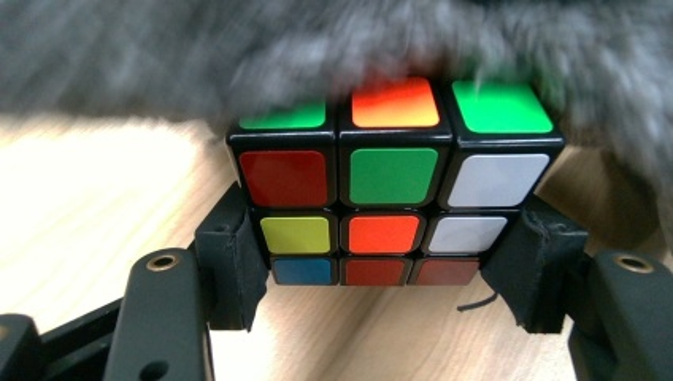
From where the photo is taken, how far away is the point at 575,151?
0.17m

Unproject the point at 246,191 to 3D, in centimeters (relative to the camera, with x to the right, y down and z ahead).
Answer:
(-1.9, 0.0, 7.2)

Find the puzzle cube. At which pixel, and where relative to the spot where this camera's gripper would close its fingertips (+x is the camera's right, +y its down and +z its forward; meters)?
[389,186], offset (0.001, -0.008, -0.044)

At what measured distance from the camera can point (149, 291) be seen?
0.06 metres

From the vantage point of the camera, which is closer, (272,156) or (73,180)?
(272,156)

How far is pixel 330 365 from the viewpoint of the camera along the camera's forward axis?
0.413ft

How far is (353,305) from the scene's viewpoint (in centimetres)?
13.6

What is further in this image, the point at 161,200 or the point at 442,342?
the point at 161,200

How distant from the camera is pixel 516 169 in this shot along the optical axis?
64 mm

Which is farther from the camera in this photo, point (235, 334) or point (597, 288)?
point (235, 334)

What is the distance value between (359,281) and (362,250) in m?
0.02

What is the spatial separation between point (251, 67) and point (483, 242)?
0.215 ft

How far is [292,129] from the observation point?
0.198 feet

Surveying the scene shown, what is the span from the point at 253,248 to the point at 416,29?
6.0 centimetres

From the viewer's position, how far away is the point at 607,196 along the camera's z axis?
0.512 ft

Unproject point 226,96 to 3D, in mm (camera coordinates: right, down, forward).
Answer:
(-20, -17, 61)

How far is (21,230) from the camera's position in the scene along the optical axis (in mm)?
156

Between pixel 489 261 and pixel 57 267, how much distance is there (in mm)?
171
